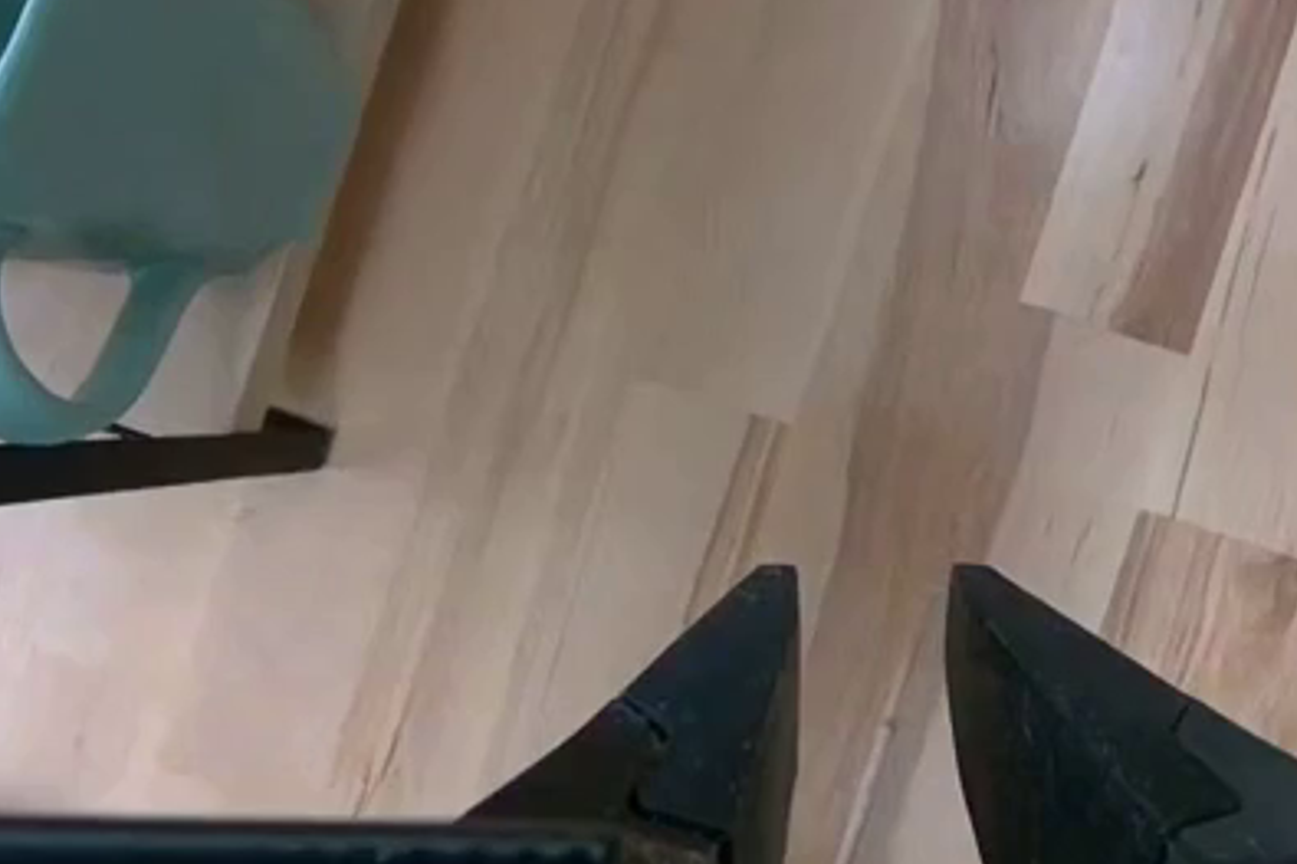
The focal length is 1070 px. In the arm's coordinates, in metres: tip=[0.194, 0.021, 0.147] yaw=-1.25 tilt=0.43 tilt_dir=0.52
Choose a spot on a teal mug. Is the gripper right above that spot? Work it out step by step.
Teal mug: at (41, 80)
Where the gripper would land: (890, 553)
Error right in the picture ~ -0.116 m
Error up in the picture ~ 0.070 m
Picture right, in the arm's axes = (cos(yaw), sin(yaw)) = (cos(-1.25), sin(-1.25)) = (0.315, -0.949)
Picture up, in the arm's axes = (-sin(yaw), cos(yaw)) = (0.949, 0.315)
Move = error right * picture right + error up * picture up = -0.116 * (0.315, -0.949) + 0.070 * (0.949, 0.315) = (0.030, 0.132) m
Goal = tip + move = (0.194, 0.021) + (0.030, 0.132) = (0.224, 0.153) m
Length of the move = sqrt(0.030**2 + 0.132**2) = 0.135 m
Lined up (within 0.02 m)? 0.135 >= 0.02, so no
